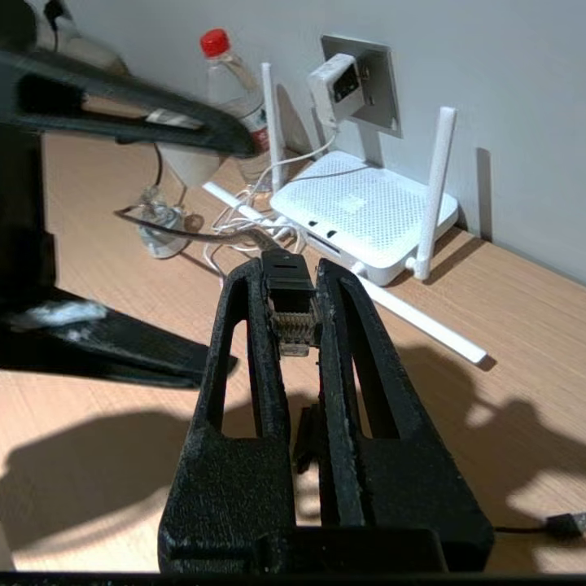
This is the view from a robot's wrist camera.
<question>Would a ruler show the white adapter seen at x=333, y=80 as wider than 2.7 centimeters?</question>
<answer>yes</answer>
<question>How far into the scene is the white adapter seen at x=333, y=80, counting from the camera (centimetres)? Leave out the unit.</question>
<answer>52.4</answer>
